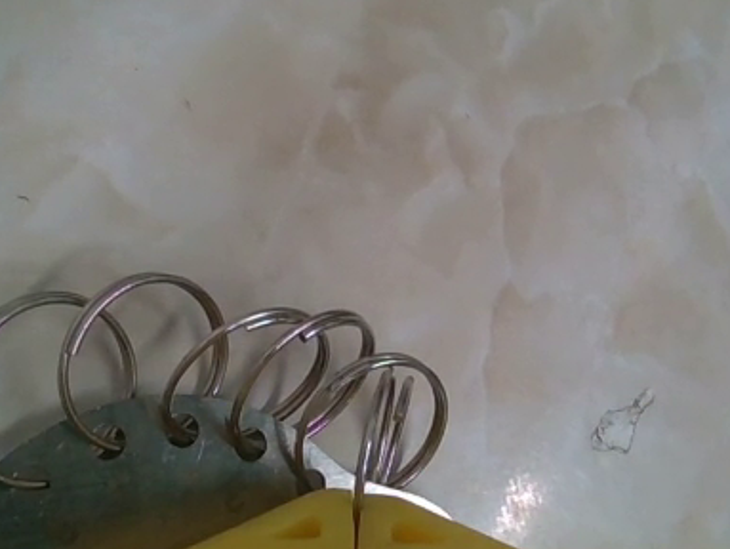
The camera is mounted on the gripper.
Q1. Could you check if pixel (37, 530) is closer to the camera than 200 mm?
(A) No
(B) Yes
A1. (B)

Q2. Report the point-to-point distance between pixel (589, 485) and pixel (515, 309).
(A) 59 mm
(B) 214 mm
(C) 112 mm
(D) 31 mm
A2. (D)

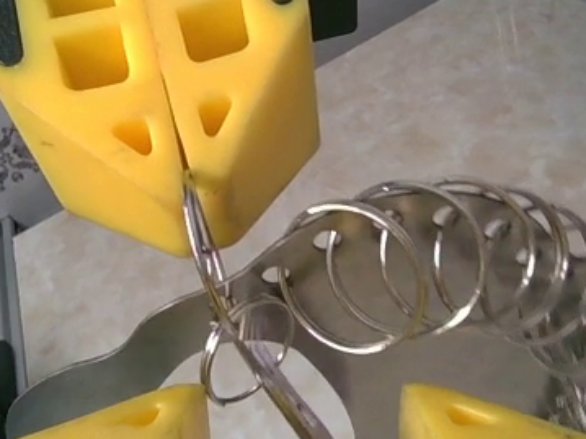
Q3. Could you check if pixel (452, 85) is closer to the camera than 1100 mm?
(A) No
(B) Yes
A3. (B)

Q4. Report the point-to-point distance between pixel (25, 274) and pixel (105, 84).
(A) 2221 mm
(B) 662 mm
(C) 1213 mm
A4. (B)

